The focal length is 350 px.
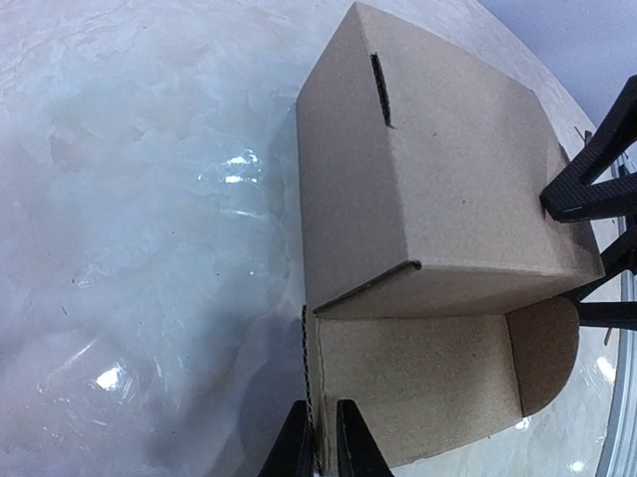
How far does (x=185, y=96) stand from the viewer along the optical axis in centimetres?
13.7

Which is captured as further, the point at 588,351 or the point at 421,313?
the point at 588,351

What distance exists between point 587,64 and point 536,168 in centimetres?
51.6

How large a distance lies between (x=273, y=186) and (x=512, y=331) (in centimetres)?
13.2

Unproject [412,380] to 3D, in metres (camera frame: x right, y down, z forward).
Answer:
(0.035, 0.054, 0.124)

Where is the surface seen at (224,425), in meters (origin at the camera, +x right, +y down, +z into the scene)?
(-0.030, 0.058, 0.097)

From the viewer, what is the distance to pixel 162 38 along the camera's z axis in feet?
0.48

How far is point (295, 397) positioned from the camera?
4.30 inches

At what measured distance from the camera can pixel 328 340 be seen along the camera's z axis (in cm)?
11.9

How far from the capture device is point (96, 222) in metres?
0.10

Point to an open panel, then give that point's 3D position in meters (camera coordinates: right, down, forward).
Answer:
(418, 378), at (0.038, 0.054, 0.125)

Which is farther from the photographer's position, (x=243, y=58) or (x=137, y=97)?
(x=243, y=58)

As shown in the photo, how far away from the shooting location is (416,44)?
0.356 feet

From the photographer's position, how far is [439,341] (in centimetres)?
13.4

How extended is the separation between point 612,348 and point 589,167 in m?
0.22

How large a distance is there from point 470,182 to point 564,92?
480 millimetres

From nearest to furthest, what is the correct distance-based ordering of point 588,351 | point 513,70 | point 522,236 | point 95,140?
1. point 522,236
2. point 95,140
3. point 588,351
4. point 513,70

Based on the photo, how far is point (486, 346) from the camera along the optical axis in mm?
144
